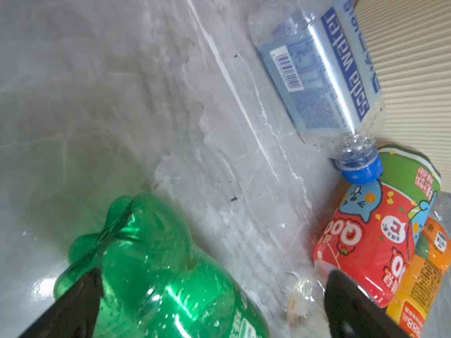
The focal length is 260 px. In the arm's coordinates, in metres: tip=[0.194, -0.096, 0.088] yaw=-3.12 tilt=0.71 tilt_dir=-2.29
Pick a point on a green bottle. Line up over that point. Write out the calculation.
Green bottle: pixel (163, 293)
Spot straight below the gripper: (174, 259)
Offset right in the image ≈ -0.007 m
Offset up in the image ≈ -0.012 m
Image right, in the arm's axes = (cos(yaw), sin(yaw)) = (cos(-3.12), sin(-3.12)) = (-1.000, -0.022)
Image up, in the arm's axes = (-sin(yaw), cos(yaw)) = (0.022, -1.000)
Move = offset right · image right + offset up · image up = -0.007 · (-1.000, -0.022) + (-0.012) · (0.022, -1.000) = (0.007, 0.012) m
New position = tip + move = (0.194, -0.096) + (0.007, 0.012) = (0.201, -0.084) m
Distance to move = √(0.007² + 0.012²) = 0.014 m
Lined up before the move (within 0.02 m)? 0.014 < 0.02, so yes
